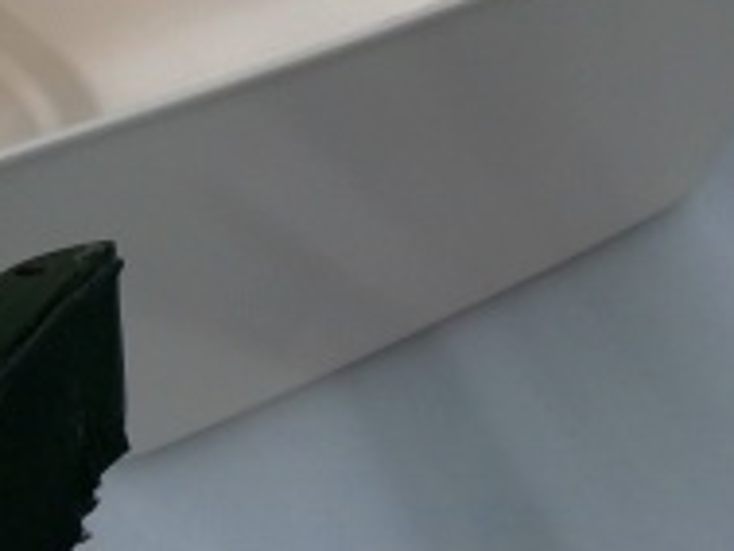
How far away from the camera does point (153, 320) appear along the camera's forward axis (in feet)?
0.624

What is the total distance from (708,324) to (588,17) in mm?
147

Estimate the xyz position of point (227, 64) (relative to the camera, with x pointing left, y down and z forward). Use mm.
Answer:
(57, -86, 339)

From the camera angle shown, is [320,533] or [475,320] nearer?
[320,533]

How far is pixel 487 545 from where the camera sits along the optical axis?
245 millimetres

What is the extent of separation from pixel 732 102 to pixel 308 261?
0.446ft

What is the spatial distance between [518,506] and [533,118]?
0.389 ft

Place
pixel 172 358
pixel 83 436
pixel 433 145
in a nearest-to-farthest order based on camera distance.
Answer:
pixel 83 436 < pixel 433 145 < pixel 172 358

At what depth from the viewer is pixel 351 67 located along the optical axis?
0.146 meters

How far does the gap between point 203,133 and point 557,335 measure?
16.7 centimetres

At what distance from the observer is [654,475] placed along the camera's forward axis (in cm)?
25.3

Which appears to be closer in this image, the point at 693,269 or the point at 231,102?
the point at 231,102

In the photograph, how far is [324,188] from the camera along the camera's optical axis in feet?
0.576

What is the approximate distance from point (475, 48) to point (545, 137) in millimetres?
51

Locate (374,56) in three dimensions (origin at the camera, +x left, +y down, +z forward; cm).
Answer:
(-0.1, -3.9, 14.6)

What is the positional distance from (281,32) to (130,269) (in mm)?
203

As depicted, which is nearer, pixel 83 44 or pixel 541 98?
pixel 541 98

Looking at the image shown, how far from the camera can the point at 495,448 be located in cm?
25.9

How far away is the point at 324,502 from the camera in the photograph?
25.2 cm

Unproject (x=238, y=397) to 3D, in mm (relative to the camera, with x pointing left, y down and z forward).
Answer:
(37, 35, 247)

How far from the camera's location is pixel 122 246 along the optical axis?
0.530 feet

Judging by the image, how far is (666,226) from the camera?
299 millimetres

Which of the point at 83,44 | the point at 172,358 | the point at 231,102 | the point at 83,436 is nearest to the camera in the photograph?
the point at 83,436
